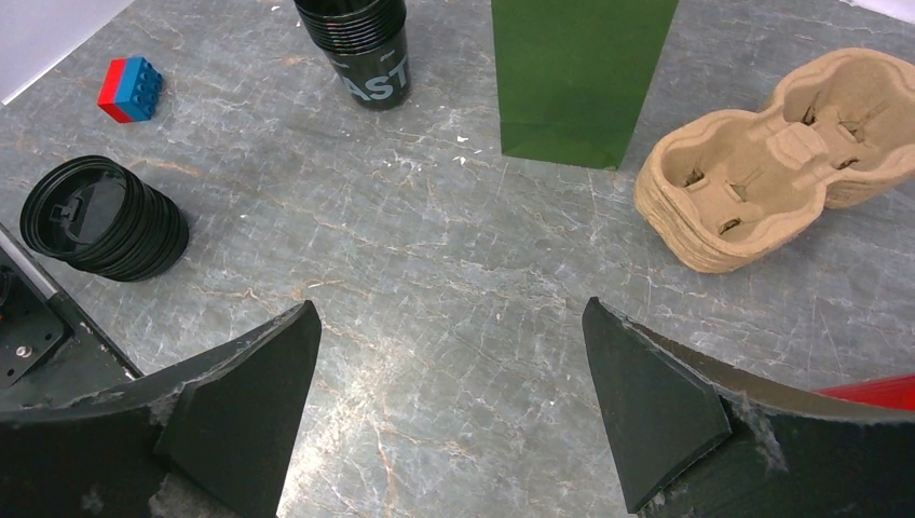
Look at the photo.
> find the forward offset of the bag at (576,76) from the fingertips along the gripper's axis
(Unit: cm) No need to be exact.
23 centimetres more.
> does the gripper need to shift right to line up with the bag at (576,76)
yes
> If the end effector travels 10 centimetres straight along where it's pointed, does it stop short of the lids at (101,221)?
yes
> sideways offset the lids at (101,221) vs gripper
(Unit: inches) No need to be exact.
It comes to 11 inches left.
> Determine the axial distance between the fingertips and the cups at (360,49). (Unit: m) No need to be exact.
Something like 0.30 metres.
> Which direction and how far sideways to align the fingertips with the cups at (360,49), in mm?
For the cups at (360,49): 77 millimetres left.
